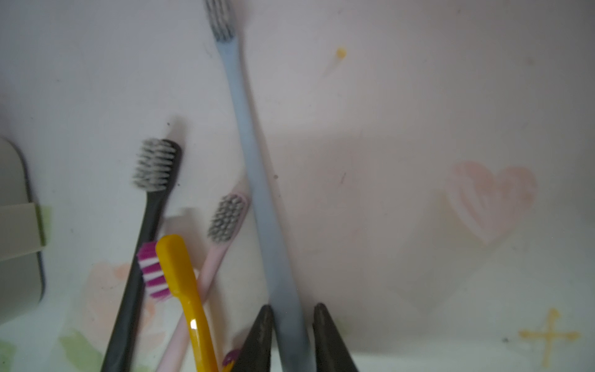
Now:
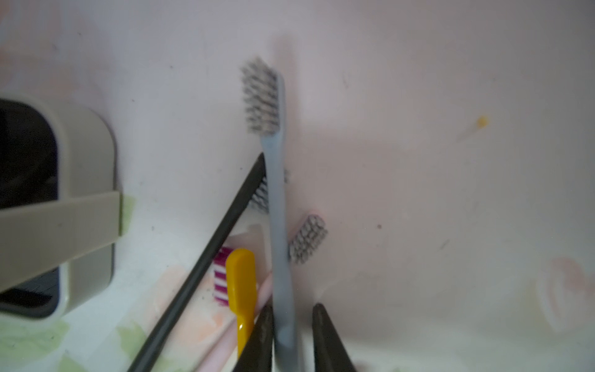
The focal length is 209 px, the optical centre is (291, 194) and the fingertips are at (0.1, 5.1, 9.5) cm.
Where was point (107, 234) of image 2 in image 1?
[30, 243]
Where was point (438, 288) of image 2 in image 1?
[354, 224]
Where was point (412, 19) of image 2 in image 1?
out of view
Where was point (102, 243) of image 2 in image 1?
[25, 250]
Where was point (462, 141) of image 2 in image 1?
[329, 75]
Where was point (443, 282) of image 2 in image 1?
[357, 217]
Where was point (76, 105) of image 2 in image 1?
out of view
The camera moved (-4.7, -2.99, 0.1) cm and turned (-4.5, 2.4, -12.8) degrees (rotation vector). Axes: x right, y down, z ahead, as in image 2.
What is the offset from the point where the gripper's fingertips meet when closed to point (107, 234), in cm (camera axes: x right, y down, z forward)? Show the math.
Same point in image 1: (30, 243)
Lens distortion: small
With the camera's turn undone = (30, 243) rotated by (4.5, -2.4, 12.8) degrees = (5, 166)
Disparity in x = 5 - 107 = -102 px
Pixels from centre = 5 - 291 = -286 px
Depth = (focal length * move right - pixels from centre * move ahead) / disparity = (209 * (-4.7) - (-286) * 0.1) / (-102) = (-982.3 - (-28.6)) / (-102) = -953.7 / (-102) = 9.3 cm
Right of the camera = (x - centre x) * depth / focal length = (107 - 291) * 9.3 / 209 = -8.2 cm
Down from the camera = (y - centre y) * depth / focal length = (234 - 194) * 9.3 / 209 = 1.8 cm
Offset = (right, down, depth) - fingertips = (-8.2, 1.8, 9.3) - (0.1, 5.1, 9.5) = (-8.3, -3.3, -0.2) cm
Would the fingertips close on that exact spot? no
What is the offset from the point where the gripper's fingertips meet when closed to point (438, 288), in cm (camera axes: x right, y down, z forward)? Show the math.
Same point in image 1: (354, 224)
Lens distortion: small
With the camera's turn undone = (354, 224) rotated by (4.5, -2.4, 12.8) degrees = (338, 219)
Disparity in x = 338 - 438 = -100 px
Pixels from centre = 338 - 291 = 47 px
Depth = (focal length * move right - pixels from centre * move ahead) / disparity = (209 * (-4.7) - 47 * 0.1) / (-100) = (-982.3 - 4.7) / (-100) = -987 / (-100) = 9.9 cm
Right of the camera ~ 7.0 cm
Down from the camera ~ 4.1 cm
Offset = (right, down, depth) - fingertips = (7.0, 4.1, 9.9) - (0.1, 5.1, 9.5) = (6.9, -1.0, 0.4) cm
Would the fingertips close on that exact spot? no
